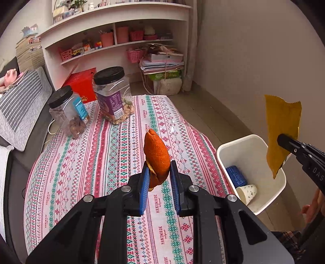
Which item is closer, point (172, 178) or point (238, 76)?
point (172, 178)

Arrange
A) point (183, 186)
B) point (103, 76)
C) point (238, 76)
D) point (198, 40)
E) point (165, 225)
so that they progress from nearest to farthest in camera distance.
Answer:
point (183, 186), point (165, 225), point (103, 76), point (238, 76), point (198, 40)

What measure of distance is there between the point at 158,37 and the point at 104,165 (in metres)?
1.035

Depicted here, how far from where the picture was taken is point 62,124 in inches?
11.89

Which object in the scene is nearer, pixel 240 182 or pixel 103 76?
pixel 103 76

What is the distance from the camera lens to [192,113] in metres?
0.849

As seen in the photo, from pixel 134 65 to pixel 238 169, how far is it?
120.7 cm

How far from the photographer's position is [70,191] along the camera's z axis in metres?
0.234

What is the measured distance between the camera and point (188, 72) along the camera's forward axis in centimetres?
87.0

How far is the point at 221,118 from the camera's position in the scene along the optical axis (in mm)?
808

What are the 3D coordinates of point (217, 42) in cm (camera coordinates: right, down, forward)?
(38.4, -61.5, 60.8)

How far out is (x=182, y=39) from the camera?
73.9cm

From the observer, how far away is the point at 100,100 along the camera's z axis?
349 mm

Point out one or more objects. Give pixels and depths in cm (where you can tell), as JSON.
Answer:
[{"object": "paper cup", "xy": [247, 193], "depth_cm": 32.7}, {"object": "wrapper", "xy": [281, 130]}, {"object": "white trash bin", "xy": [240, 145], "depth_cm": 35.8}, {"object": "bare wall", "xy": [254, 61], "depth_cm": 43.1}, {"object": "patterned tablecloth", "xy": [106, 162], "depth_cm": 30.3}]

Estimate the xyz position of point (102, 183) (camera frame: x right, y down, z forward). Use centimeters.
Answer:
(-13.9, 11.7, 26.3)

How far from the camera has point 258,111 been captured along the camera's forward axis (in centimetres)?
52.1

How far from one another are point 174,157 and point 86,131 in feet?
0.986

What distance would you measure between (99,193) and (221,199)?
269mm
